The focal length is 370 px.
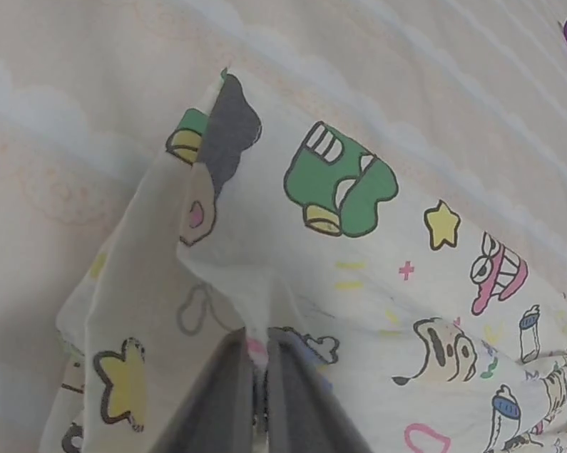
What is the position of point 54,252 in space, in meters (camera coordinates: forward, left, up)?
(0.097, 0.065, -0.010)

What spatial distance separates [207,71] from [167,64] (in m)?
0.015

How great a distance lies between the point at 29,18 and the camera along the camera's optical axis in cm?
9.5

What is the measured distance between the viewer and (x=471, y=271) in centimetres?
17.3

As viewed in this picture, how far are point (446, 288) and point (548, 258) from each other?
0.447 ft

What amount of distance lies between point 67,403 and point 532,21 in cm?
51.8

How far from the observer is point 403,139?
0.571ft

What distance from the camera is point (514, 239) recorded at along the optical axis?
0.217 metres

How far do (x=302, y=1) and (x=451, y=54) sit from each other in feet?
0.401

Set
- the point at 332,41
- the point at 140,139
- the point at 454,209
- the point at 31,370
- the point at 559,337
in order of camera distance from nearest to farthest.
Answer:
the point at 31,370, the point at 140,139, the point at 332,41, the point at 454,209, the point at 559,337

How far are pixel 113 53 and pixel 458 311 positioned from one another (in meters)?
0.187

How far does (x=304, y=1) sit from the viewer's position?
0.160 meters

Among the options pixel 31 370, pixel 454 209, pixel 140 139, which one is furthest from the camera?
pixel 454 209

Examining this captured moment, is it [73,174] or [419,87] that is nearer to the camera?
[73,174]

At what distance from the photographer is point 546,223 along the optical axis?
0.247 metres

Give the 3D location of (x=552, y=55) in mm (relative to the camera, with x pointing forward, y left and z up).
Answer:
(354, -325, 185)

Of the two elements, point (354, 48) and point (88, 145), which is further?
point (354, 48)

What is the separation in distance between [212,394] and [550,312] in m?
0.227

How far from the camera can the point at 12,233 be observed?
0.299ft

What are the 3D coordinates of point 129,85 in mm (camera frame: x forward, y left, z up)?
(112, 52, 46)

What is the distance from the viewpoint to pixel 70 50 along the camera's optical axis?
0.336 ft

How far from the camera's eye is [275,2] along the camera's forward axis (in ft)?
0.488

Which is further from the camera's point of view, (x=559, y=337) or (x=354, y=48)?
(x=559, y=337)
